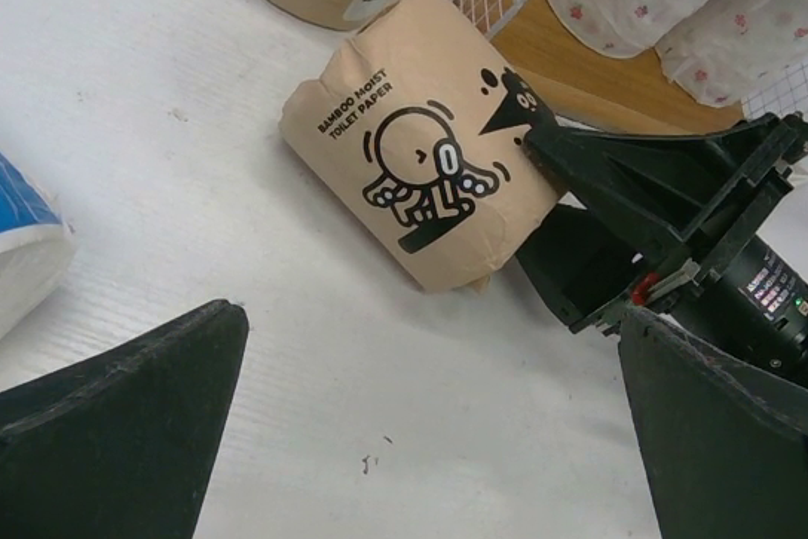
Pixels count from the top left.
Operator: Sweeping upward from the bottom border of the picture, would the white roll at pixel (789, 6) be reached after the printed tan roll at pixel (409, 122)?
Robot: Yes
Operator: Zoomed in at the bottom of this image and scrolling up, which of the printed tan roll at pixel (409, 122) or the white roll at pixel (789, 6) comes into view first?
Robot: The printed tan roll
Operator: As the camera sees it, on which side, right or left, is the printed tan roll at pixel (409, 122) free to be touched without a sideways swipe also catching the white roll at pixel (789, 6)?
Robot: Left
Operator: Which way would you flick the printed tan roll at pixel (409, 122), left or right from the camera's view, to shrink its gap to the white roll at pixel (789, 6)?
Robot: Right
